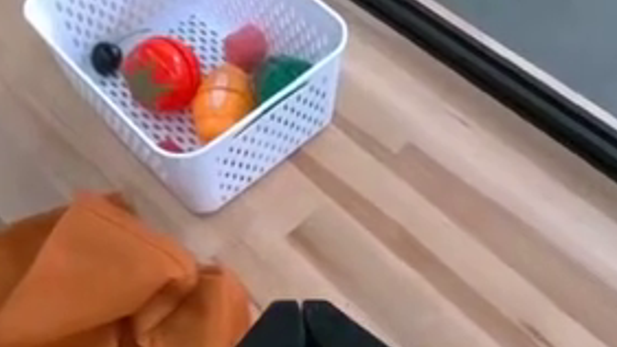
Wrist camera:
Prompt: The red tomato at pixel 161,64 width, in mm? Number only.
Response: 51

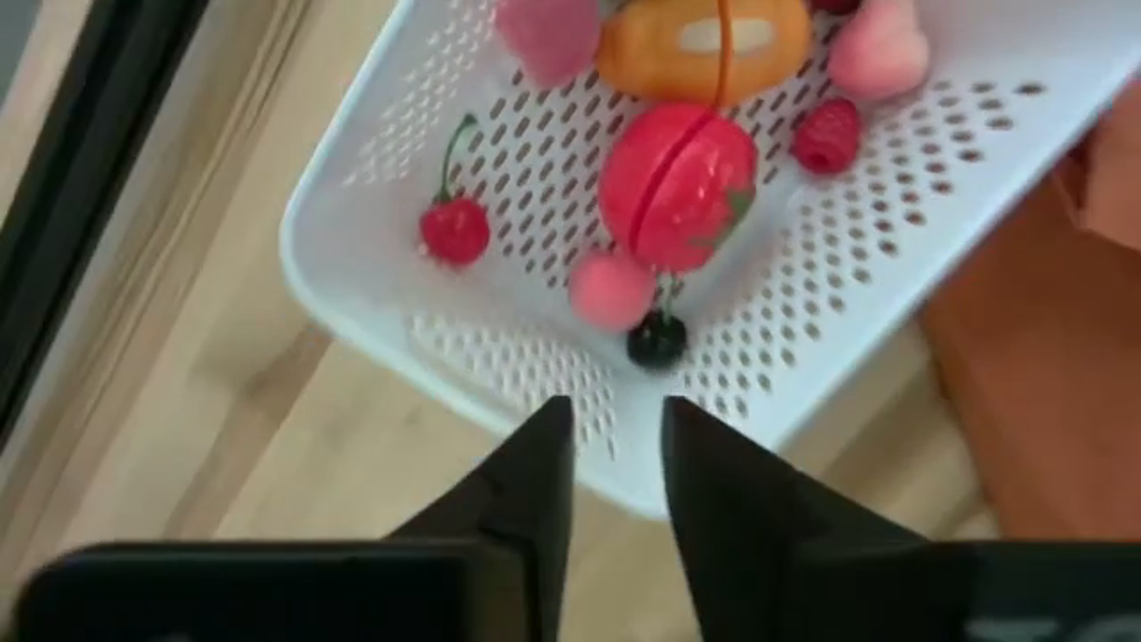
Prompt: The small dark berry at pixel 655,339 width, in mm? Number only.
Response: 25

